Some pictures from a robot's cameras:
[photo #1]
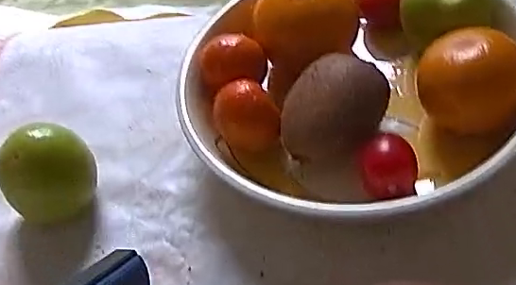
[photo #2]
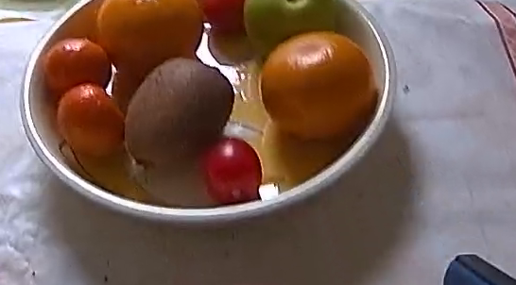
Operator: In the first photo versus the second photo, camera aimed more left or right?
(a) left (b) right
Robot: a
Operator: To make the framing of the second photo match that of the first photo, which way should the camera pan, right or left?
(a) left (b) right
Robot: a
